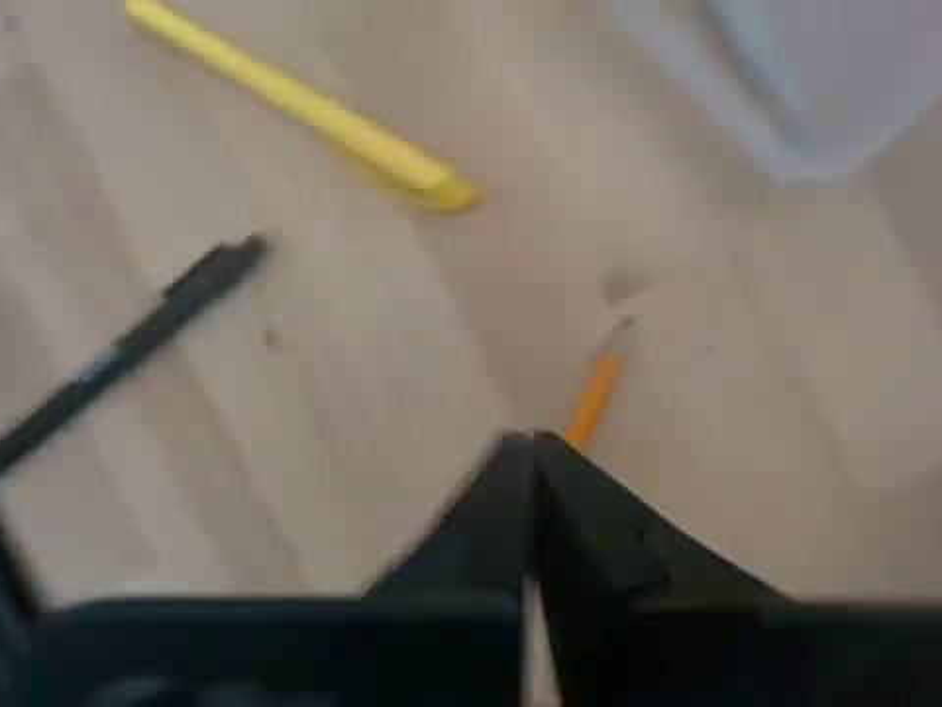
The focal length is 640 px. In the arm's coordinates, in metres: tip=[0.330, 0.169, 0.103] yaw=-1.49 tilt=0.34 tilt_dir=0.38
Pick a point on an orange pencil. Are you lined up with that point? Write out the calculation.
Orange pencil: pixel (603, 374)
Going straight down, the gripper lands at: (532, 396)
Offset right in the picture ≈ 0.024 m
Offset up in the picture ≈ 0.007 m
Picture right, in the arm's axes = (cos(yaw), sin(yaw)) = (cos(-1.49), sin(-1.49)) = (0.081, -0.997)
Picture up, in the arm's axes = (-sin(yaw), cos(yaw)) = (0.997, 0.081)
Move = offset right × picture right + offset up × picture up = 0.024 × (0.081, -0.997) + 0.007 × (0.997, 0.081) = (0.009, -0.023) m
Target = tip + move = (0.330, 0.169) + (0.009, -0.023) = (0.339, 0.146) m
Distance to move = √(0.009² + (-0.023)²) = 0.025 m
Lined up (within 0.02 m)? 0.025 ≥ 0.02, so no
